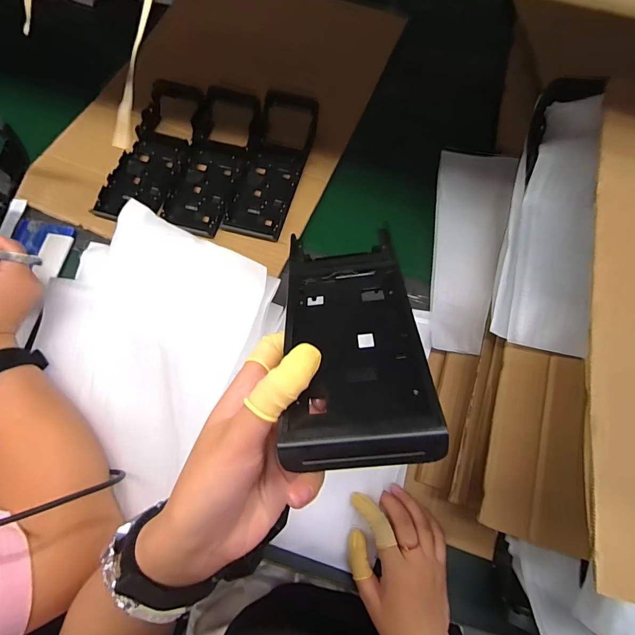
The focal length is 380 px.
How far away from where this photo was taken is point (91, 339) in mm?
388

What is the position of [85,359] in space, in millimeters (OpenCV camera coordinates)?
(-232, 42, 384)

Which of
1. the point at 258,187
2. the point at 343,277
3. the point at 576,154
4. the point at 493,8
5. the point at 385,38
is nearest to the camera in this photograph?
the point at 343,277

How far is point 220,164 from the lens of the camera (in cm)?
54.0

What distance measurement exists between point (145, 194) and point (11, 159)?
0.463 feet

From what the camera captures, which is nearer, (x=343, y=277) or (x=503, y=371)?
(x=343, y=277)

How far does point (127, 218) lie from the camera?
405 mm

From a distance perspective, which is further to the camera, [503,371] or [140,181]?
[140,181]

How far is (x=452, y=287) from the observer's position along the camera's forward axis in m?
0.442

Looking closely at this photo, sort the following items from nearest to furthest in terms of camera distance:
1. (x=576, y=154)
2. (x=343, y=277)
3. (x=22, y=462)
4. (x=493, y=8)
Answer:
(x=343, y=277) < (x=22, y=462) < (x=576, y=154) < (x=493, y=8)

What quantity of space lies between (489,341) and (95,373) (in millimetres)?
388

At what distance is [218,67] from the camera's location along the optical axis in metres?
0.640

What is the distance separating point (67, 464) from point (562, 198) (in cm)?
50.6

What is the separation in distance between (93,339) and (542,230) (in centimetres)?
45.2

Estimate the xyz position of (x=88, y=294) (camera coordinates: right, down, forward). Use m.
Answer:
(-0.241, -0.024, 0.403)

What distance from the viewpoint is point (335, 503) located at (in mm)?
390

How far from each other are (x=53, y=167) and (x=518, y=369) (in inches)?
25.57

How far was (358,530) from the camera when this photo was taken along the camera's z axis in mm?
374

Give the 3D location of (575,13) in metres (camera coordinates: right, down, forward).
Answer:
(0.475, -0.560, 0.704)

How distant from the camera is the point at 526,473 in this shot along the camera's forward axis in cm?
32.0

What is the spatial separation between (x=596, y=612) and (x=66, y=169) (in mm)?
745

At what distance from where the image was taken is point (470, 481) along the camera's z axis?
0.357m
